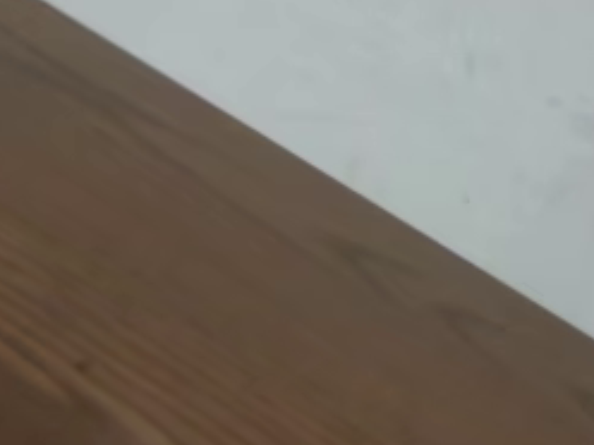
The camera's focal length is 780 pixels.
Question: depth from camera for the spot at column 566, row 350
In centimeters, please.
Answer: 56.8 cm

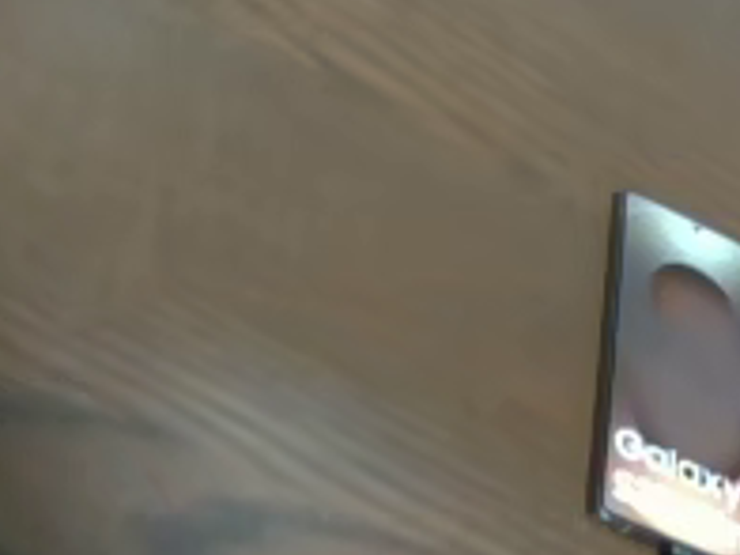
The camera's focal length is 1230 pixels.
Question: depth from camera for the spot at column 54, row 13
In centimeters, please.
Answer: 45.0 cm

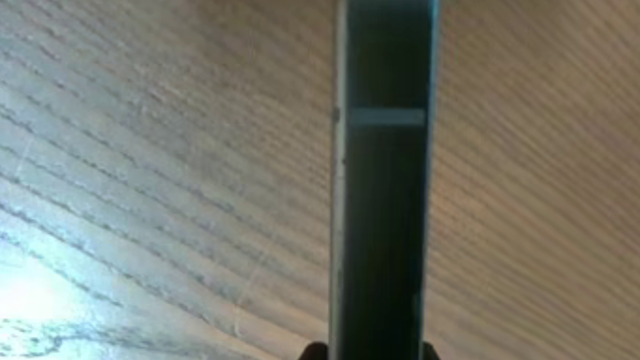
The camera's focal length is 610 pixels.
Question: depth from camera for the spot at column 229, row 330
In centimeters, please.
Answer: 20.4 cm

